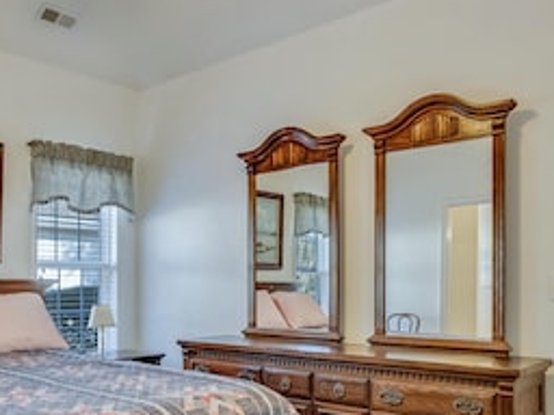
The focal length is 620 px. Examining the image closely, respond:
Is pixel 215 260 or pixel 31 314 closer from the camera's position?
pixel 31 314

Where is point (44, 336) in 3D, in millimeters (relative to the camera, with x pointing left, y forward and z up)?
(1383, 3475, -761)

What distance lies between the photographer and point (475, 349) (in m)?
3.29

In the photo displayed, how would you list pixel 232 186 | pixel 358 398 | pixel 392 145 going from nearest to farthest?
pixel 358 398
pixel 392 145
pixel 232 186

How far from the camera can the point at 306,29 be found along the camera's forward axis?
416cm

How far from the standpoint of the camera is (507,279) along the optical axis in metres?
3.33

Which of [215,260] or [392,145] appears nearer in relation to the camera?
[392,145]

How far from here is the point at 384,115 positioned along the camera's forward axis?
3797 mm

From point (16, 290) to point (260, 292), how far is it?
1.64 meters

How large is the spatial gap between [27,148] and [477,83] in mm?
2786

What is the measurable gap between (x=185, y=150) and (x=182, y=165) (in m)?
0.11

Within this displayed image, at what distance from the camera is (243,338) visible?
3.99m

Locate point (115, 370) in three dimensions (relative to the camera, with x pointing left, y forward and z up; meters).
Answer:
(0.77, 2.85, -0.78)

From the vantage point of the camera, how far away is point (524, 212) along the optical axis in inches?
132

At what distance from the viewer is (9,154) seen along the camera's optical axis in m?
4.08

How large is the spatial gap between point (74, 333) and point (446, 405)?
2.73 meters

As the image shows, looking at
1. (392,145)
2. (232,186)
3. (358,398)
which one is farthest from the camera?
(232,186)

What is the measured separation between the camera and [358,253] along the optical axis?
12.4 feet

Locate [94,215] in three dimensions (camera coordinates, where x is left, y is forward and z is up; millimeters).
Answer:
(1417, 4680, -54)

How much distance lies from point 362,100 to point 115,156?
6.17ft

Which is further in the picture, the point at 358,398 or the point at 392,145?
the point at 392,145

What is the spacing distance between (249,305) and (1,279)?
168 cm

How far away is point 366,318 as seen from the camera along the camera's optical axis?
3.71 m
